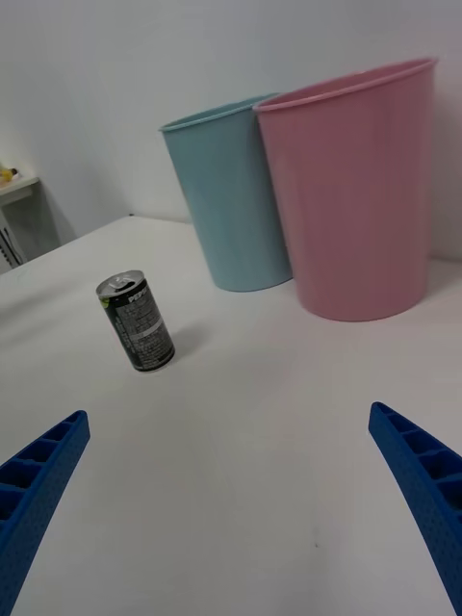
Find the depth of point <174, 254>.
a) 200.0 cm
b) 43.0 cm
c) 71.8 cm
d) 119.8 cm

c)

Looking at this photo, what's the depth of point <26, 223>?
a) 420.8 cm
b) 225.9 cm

b)

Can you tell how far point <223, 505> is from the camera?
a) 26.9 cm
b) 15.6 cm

a)

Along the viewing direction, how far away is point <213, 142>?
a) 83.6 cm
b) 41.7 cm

b)

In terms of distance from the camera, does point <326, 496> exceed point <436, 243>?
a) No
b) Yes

a)

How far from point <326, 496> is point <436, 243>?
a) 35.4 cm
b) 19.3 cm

a)

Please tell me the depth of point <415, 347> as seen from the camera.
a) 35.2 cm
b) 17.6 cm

a)

